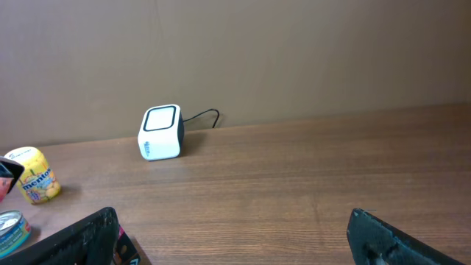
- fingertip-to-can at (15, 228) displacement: 32.6 cm to the left, then 20.8 cm down, then 18.8 cm forward
